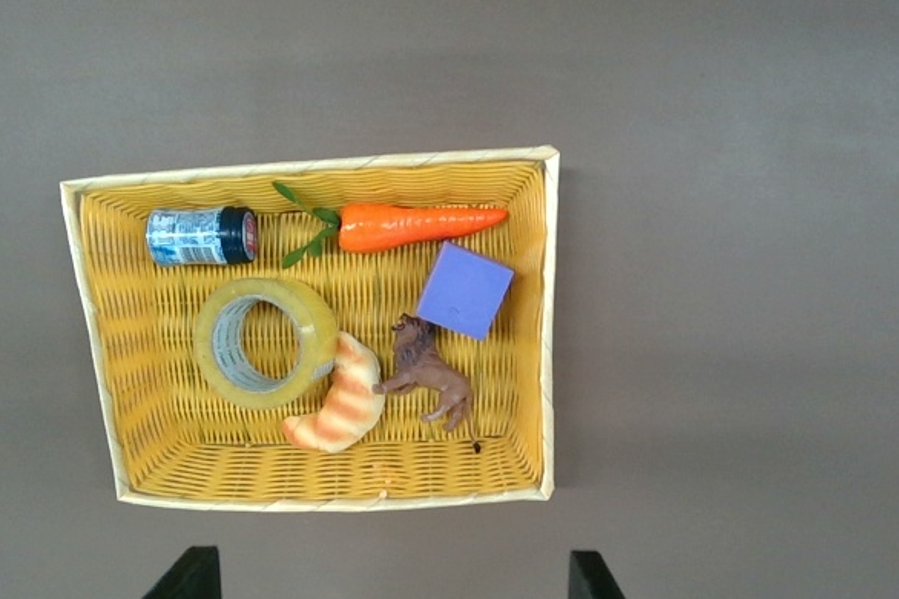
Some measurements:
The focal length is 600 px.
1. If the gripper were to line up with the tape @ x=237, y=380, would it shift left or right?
I'm going with left.
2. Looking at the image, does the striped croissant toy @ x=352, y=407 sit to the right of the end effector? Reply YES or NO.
NO.
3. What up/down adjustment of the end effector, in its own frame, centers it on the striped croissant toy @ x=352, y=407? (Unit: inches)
Move the gripper 1.4 inches down.
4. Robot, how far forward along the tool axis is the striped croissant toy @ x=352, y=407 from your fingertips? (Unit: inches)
14.3 inches.
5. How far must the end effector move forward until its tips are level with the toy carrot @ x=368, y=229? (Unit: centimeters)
Close to 34.1 centimeters.
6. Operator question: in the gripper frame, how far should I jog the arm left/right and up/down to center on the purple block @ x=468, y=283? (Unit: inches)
The gripper should go 1.5 inches right and 2.9 inches up.
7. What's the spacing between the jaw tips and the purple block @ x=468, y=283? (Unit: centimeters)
My estimate: 33.0 centimeters.
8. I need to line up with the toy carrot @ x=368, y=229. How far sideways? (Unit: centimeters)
Close to 4.4 centimeters left.
